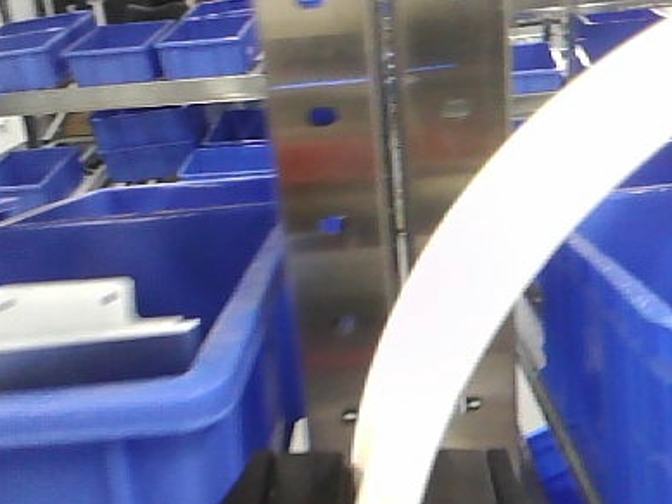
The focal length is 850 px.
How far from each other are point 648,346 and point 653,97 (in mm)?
315

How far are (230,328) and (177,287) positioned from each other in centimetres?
41.8

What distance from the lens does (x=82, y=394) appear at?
312mm

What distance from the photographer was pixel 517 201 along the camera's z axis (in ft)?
0.37

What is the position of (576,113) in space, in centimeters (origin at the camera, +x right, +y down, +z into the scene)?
(3.2, -1.9, 11.4)

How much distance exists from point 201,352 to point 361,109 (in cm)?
12.0

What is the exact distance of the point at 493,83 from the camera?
36.7 centimetres

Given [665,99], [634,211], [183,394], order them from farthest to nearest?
1. [634,211]
2. [183,394]
3. [665,99]

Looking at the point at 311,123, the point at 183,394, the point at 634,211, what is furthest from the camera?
the point at 634,211

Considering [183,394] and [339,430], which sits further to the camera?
[339,430]

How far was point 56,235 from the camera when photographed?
0.79 m

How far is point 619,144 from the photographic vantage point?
111mm

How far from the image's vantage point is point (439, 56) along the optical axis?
1.194 ft

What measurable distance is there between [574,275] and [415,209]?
21.2 centimetres

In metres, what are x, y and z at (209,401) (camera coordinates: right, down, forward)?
(-0.045, 0.054, 0.308)

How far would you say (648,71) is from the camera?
0.11m

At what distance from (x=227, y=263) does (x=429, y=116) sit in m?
0.43

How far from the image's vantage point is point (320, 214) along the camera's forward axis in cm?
37.4

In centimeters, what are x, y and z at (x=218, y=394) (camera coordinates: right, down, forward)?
(-4.3, 5.2, 31.1)

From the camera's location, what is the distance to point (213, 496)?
1.073 ft

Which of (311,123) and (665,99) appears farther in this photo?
(311,123)

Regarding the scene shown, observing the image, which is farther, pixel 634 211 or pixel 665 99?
pixel 634 211

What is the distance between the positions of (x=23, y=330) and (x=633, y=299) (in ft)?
0.91
